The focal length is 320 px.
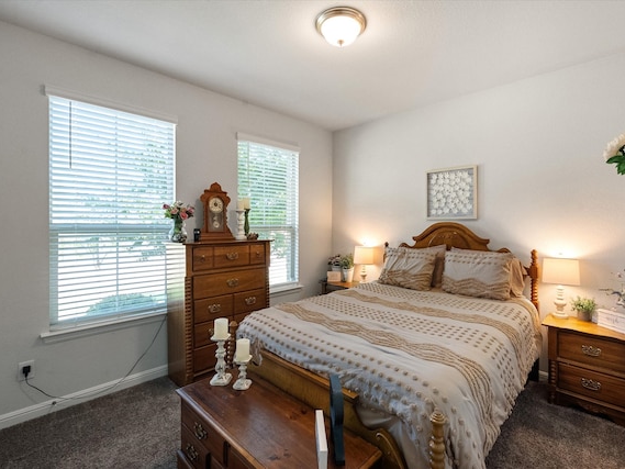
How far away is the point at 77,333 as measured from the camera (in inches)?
98.3

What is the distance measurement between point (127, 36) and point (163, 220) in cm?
142

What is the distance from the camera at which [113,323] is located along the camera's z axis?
265 centimetres

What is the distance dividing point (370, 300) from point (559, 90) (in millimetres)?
2427

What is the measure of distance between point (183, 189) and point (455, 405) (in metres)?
2.76

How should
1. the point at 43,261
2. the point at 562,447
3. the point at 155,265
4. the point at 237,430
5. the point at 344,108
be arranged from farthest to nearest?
the point at 344,108
the point at 155,265
the point at 43,261
the point at 562,447
the point at 237,430

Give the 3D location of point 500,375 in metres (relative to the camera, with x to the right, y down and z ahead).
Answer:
(0.96, 0.72, 1.57)

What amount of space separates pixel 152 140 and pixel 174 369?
6.66ft

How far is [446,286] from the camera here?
277cm

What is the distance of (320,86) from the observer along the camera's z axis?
3045mm

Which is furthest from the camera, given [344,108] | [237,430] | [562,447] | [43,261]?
[344,108]

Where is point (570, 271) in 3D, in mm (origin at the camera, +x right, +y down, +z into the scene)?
(2002, 289, 2352)

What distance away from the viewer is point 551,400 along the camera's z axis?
2.29 m

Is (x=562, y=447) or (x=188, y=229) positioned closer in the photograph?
(x=562, y=447)

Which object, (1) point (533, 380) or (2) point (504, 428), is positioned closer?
(2) point (504, 428)

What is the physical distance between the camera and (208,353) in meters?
2.74

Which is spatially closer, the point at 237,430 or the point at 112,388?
the point at 237,430

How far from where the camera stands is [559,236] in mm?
2623

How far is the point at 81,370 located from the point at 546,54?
14.3ft

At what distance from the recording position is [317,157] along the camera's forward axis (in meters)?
4.29

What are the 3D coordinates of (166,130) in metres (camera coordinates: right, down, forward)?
(-1.33, -0.96, 2.97)

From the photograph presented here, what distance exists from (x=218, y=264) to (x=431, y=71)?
251 centimetres

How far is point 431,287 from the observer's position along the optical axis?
2994mm
